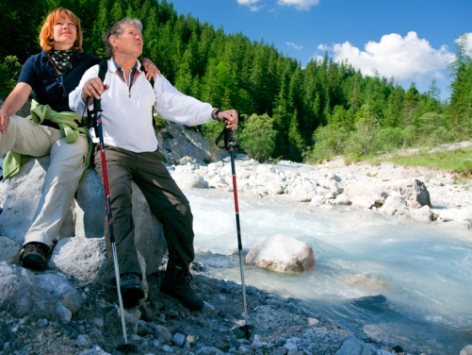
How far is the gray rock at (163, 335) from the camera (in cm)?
327.7
